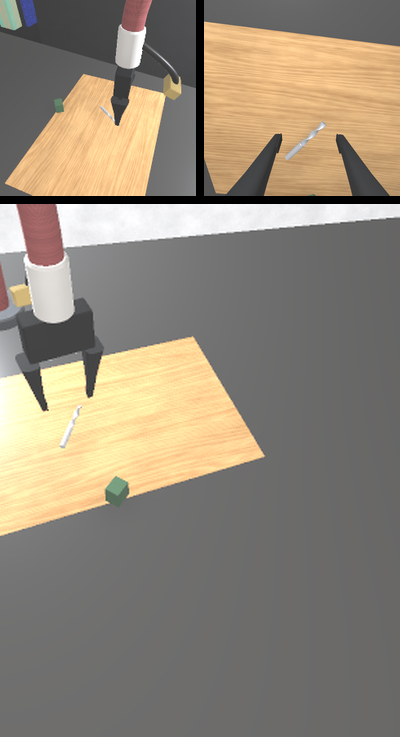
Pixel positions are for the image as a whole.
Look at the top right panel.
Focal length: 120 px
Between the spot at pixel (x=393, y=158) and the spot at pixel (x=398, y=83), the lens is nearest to the spot at pixel (x=398, y=83).
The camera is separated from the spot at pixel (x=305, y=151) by 183mm.
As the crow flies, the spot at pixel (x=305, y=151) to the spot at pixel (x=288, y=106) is 80mm.
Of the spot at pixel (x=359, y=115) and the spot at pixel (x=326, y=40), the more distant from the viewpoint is the spot at pixel (x=359, y=115).
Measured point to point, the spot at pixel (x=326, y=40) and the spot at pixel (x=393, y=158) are 199mm apart.
